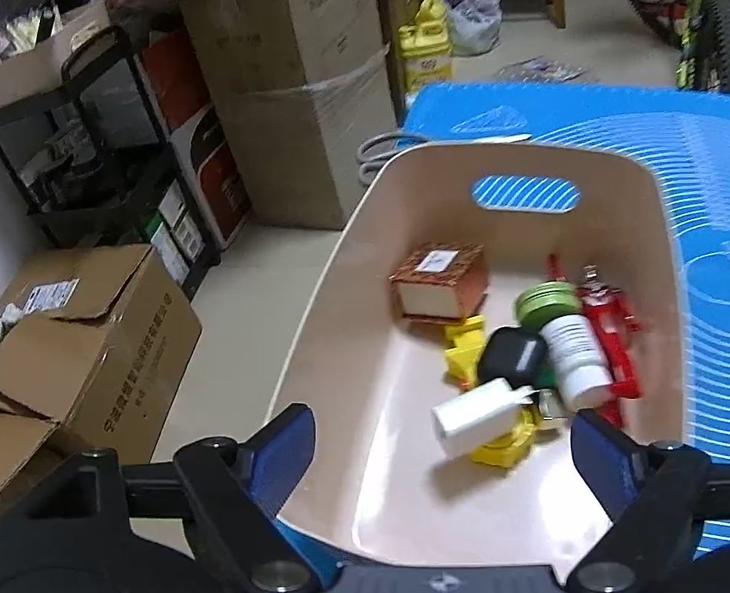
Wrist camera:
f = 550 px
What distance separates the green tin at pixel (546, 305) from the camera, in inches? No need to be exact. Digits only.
14
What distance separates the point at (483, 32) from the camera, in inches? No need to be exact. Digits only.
66
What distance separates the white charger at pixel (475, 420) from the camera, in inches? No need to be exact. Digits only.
12
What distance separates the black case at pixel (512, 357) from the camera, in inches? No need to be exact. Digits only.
13
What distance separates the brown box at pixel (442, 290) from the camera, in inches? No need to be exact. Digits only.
15
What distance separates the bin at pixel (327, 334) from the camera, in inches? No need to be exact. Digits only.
13
